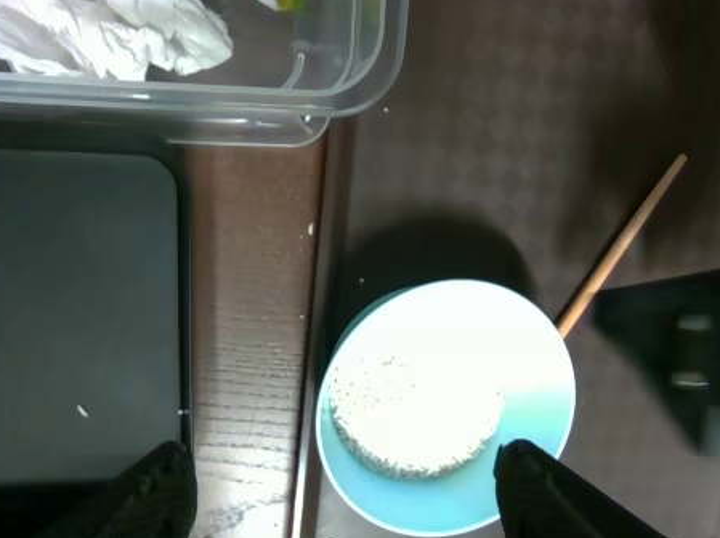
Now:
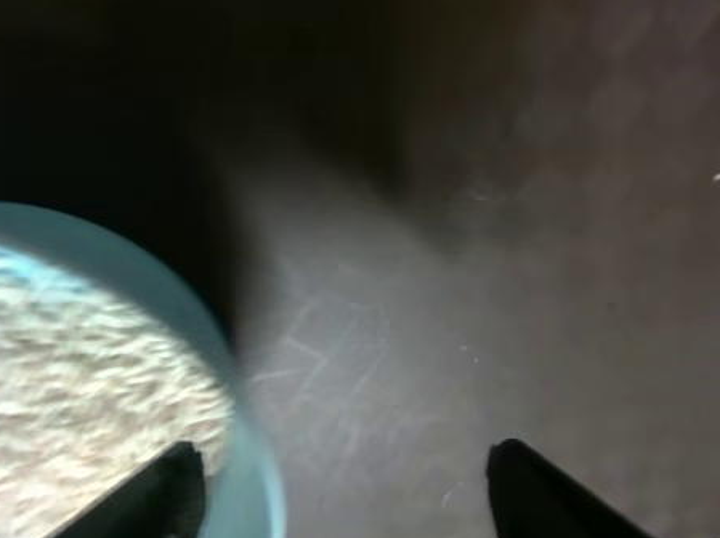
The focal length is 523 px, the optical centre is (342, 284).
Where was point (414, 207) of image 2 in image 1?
[593, 336]
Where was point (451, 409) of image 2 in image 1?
[581, 439]
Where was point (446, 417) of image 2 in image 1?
[578, 443]
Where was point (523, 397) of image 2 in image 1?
[613, 441]
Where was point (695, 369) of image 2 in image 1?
[690, 447]
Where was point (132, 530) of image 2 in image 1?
on the gripper
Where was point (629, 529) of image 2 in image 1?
on the gripper
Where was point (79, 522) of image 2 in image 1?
on the gripper
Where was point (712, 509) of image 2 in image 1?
out of view
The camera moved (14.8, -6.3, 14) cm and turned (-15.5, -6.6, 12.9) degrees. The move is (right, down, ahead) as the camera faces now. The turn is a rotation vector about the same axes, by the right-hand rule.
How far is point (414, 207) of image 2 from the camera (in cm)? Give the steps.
Same point in image 1: (593, 336)
Lens distortion: small
Corrected for the turn = (593, 336) rotated by (15.5, 6.6, -12.9) degrees = (669, 123)
Parallax in x = 669 - 414 = 255 px
Pixels from centre = 669 - 342 = 327 px
Depth = (focal length × move right - pixels from centre × move ahead) / parallax = (523 × 14.8 - 327 × 14) / 255 = (7740.4 - 4578) / 255 = 3162.4 / 255 = 12.4 cm
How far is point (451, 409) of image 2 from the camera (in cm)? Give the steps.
Same point in image 1: (581, 439)
Lens distortion: small
Corrected for the turn = (581, 439) rotated by (15.5, 6.6, -12.9) degrees = (664, 234)
Parallax in x = 664 - 451 = 213 px
Pixels from centre = 664 - 342 = 322 px
Depth = (focal length × move right - pixels from centre × move ahead) / parallax = (523 × 14.8 - 322 × 14) / 213 = (7740.4 - 4508) / 213 = 3232.4 / 213 = 15.2 cm
